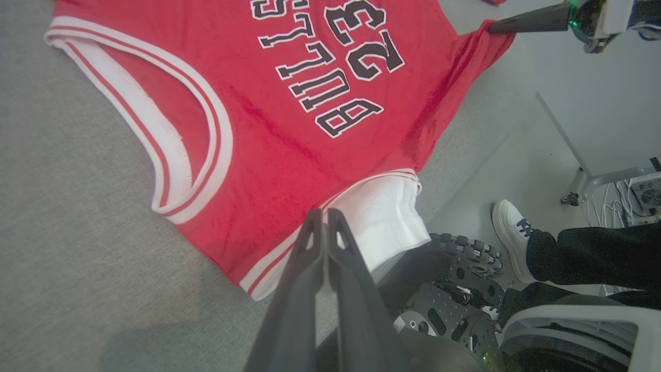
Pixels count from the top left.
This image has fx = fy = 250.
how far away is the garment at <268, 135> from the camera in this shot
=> 19.8 cm
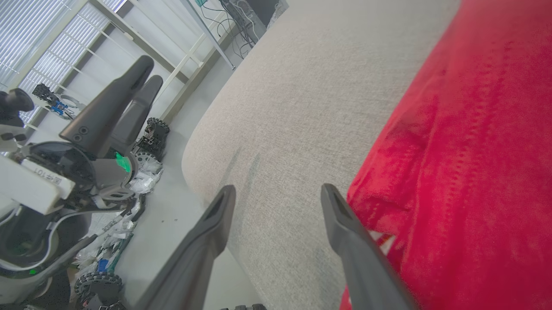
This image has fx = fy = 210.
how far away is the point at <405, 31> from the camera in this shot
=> 17.1 cm
